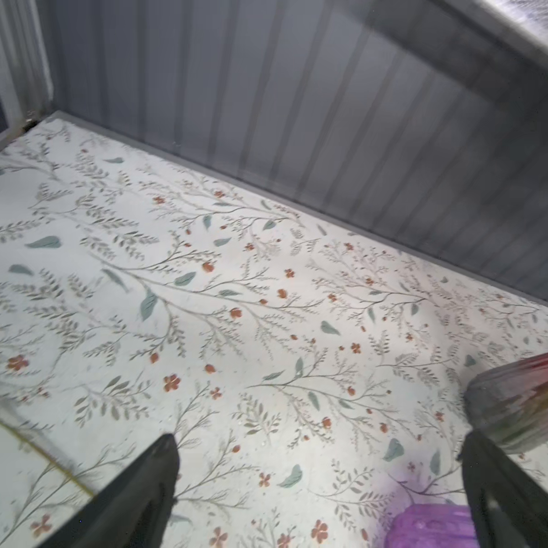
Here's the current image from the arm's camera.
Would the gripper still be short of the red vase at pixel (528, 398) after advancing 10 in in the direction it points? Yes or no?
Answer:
No.
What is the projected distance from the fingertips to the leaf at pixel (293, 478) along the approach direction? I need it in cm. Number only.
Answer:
12.9
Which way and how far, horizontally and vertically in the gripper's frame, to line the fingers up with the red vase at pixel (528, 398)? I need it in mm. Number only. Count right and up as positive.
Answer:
[257, -207]
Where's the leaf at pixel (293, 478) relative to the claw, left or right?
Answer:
left
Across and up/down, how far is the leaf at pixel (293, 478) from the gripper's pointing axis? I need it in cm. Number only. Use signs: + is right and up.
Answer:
[-2.4, -22.2]
